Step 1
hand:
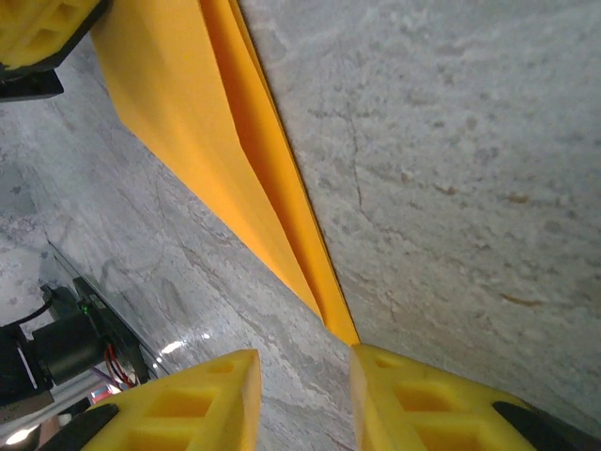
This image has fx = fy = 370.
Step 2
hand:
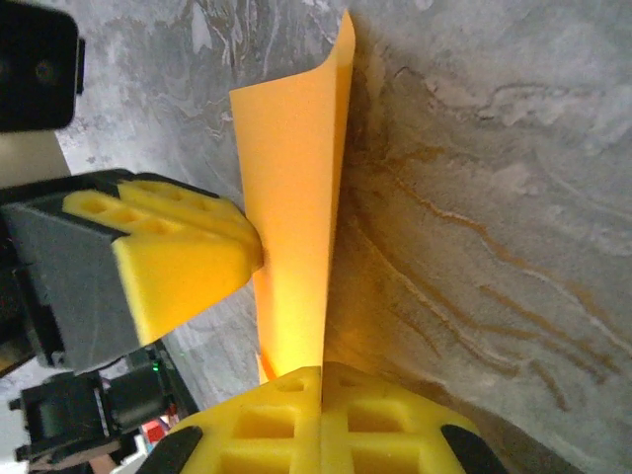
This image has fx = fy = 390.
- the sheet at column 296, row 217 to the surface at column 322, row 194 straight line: 1.6 cm.
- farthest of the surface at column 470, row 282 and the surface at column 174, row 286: The surface at column 174, row 286.
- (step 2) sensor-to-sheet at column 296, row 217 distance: 11.2 cm.
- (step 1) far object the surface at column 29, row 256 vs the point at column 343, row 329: The surface at column 29, row 256.
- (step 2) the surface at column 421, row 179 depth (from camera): 7.6 cm.
